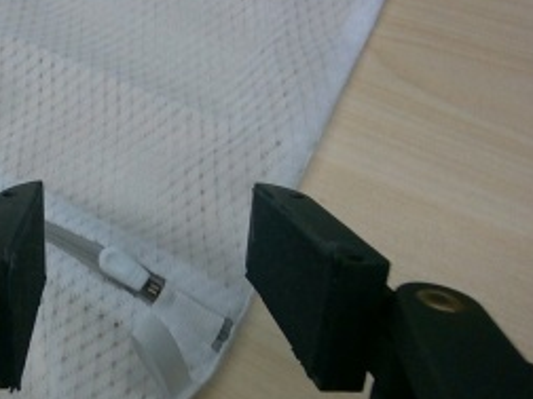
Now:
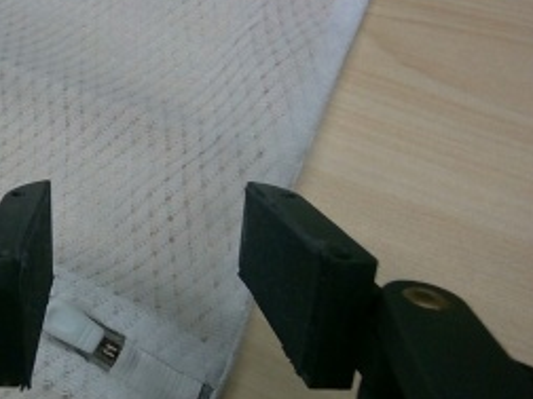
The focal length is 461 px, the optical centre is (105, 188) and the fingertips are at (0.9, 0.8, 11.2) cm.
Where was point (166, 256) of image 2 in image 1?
[198, 222]
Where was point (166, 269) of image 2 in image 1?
[197, 231]
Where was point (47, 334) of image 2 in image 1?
[102, 276]
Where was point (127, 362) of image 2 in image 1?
[166, 299]
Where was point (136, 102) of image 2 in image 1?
[176, 97]
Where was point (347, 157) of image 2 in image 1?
[349, 150]
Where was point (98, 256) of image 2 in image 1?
[142, 219]
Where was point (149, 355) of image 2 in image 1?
[183, 295]
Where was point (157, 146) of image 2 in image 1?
[193, 134]
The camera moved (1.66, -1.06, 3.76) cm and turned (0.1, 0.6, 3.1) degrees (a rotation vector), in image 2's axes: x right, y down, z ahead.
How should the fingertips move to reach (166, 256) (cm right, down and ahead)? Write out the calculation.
Same point in image 1: (198, 222)
Lens distortion: small
With the camera's turn undone = (198, 222) rotated by (-0.1, -0.6, -3.1) degrees = (195, 218)
Disparity in y = 218 − 256 = -38 px
Pixels from centre = 218 − 188 = 30 px
Depth = (focal length × move down − pixels from centre × move ahead) / disparity = (461 × (-1.06) − 30 × 3.76) / (-38) = (-488.66 − 112.8) / (-38) = -601.46 / (-38) = 15.8 cm
Right of the camera = (x − centre x) × depth / focal length = (166 − 105) × 15.8 / 461 = 2.1 cm
Down from the camera = (y − centre y) × depth / focal length = (256 − 188) × 15.8 / 461 = 2.3 cm
Offset = (right, down, depth) − fingertips = (2.1, 2.3, 15.8) − (0.9, 0.8, 11.2) = (1.2, 1.5, 4.6) cm
Would the fingertips close on that exact spot? no
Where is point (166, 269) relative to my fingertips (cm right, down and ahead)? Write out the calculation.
Same point in image 1: (197, 231)
Lens distortion: small
With the camera's turn undone = (197, 231) rotated by (-0.1, -0.6, -3.1) degrees = (194, 227)
Disparity in y = 227 − 269 = -42 px
Pixels from centre = 227 − 188 = 39 px
Depth = (focal length × move down − pixels from centre × move ahead) / disparity = (461 × (-1.06) − 39 × 3.76) / (-42) = (-488.66 − 146.64) / (-42) = -635.3 / (-42) = 15.1 cm
Right of the camera = (x − centre x) × depth / focal length = (166 − 105) × 15.1 / 461 = 2.0 cm
Down from the camera = (y − centre y) × depth / focal length = (269 − 188) × 15.1 / 461 = 2.7 cm
Offset = (right, down, depth) − fingertips = (2.0, 2.7, 15.1) − (0.9, 0.8, 11.2) = (1.1, 1.9, 3.9) cm
Would the fingertips close on that exact spot? no
